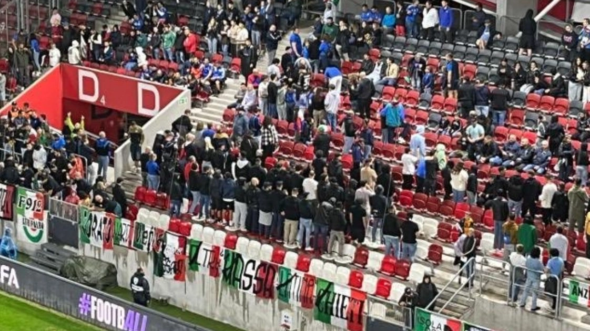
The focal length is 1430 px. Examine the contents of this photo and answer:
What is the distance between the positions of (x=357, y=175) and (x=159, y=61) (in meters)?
11.2

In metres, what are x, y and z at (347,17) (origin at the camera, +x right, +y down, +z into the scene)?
(1.47, -4.16, 40.09)

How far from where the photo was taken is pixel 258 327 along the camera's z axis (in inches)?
1184

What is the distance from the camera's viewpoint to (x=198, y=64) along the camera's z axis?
4000 cm

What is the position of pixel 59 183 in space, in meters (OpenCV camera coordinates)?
(-5.75, 0.43, 34.94)

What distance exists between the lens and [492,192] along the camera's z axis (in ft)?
100

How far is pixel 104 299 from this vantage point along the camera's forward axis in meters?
29.9

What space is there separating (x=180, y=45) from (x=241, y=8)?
2.75 meters

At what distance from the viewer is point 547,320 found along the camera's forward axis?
88.5ft

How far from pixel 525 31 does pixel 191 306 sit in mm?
11374

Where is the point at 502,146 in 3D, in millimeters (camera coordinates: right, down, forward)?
(4767, -428, 32781)

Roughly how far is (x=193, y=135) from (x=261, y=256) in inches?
200

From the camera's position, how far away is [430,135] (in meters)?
34.2

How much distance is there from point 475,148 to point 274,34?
9095 mm

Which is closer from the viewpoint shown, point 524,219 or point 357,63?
point 524,219

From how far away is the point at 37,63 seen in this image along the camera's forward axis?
142 feet

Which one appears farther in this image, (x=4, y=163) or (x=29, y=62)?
(x=29, y=62)

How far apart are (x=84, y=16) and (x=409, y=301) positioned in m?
21.2

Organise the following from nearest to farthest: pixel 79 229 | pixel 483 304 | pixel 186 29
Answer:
pixel 483 304 < pixel 79 229 < pixel 186 29

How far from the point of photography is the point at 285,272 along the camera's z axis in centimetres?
2898

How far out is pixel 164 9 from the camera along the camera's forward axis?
42562mm

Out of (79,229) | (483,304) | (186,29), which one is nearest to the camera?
(483,304)
